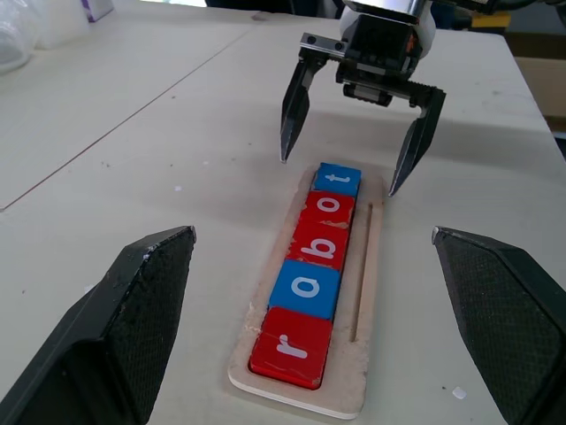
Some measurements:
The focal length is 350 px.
What distance is the spot at pixel (266,131) from the camera at? (in inches) Write numbers in words.

Twelve inches.

Which of the spot at pixel (410,51) and the spot at pixel (463,298) is the camera farther from?

The spot at pixel (410,51).

Checking: how far is the spot at pixel (470,237) from my camera right now? (in inches) Write numbers in words.

Three inches.

When you look at this picture and think about how far things are from the camera, which would you say is nearer, the spot at pixel (246,159) or the spot at pixel (531,229)?

The spot at pixel (531,229).

